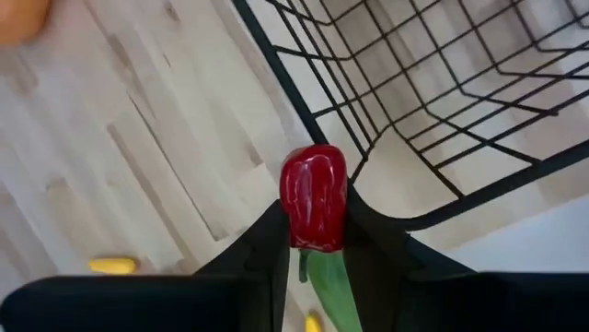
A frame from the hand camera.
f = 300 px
In real life, the small red pepper near (x=314, y=178) is about 0.03 m long.
The small red pepper near (x=314, y=178) has a depth from the camera of 0.10 m.
The real width of the small red pepper near (x=314, y=178) is roughly 0.02 m.
